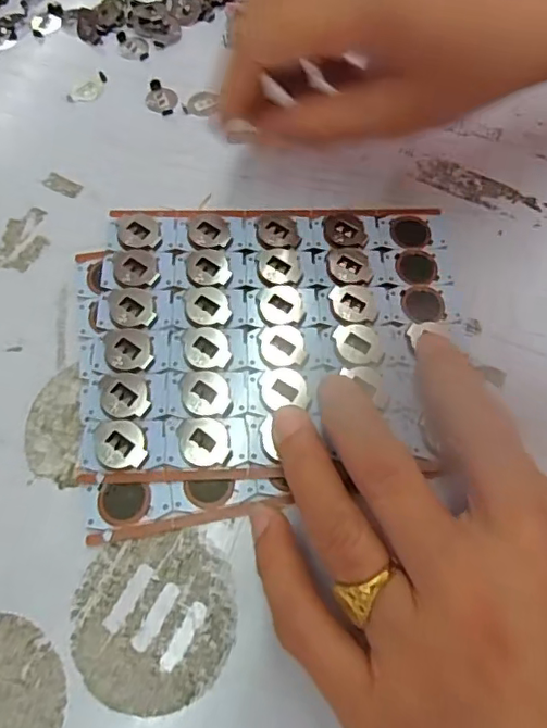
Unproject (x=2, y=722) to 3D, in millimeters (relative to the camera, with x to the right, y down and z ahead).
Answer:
(-82, 106, 211)

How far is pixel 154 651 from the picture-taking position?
0.219m

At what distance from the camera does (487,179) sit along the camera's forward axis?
0.288 metres

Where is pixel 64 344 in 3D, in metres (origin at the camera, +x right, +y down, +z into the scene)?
(-0.084, -0.010, 0.254)

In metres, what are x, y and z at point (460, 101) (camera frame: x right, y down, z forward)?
(0.069, -0.097, 0.210)

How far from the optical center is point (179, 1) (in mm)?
320

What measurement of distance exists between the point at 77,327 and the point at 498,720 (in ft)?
0.629

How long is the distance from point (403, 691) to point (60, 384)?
6.21 inches

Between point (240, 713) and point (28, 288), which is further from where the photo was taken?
point (28, 288)

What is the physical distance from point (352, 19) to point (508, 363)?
15.0 centimetres

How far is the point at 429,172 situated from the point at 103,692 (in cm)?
24.5

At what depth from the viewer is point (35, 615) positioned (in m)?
0.222

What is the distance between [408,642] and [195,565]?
0.078m

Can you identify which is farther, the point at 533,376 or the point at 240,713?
the point at 533,376

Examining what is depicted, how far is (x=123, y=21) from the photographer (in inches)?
12.43

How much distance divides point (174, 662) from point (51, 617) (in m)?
0.043

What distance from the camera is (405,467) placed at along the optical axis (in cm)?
19.3

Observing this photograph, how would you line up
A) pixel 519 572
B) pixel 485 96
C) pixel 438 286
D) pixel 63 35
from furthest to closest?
1. pixel 63 35
2. pixel 438 286
3. pixel 485 96
4. pixel 519 572

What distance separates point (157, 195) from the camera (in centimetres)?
27.9

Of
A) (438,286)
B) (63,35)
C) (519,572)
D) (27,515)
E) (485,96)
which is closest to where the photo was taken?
(519,572)

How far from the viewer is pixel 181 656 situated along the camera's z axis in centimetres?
21.9

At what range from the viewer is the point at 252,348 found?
25.0cm

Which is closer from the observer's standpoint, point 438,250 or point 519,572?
point 519,572
